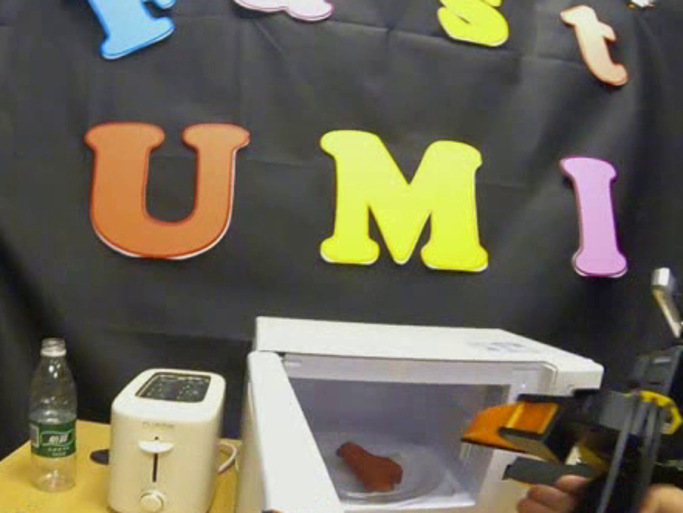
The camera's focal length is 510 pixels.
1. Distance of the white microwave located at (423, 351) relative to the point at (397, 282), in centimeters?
~43.1 centimeters
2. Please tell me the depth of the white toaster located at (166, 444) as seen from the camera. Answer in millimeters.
~449 millimeters
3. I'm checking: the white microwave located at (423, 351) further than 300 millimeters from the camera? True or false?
true
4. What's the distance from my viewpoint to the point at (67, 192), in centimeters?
~80.5 centimeters
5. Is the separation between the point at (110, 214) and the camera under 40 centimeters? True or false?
false
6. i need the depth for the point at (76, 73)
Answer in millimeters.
~840 millimeters
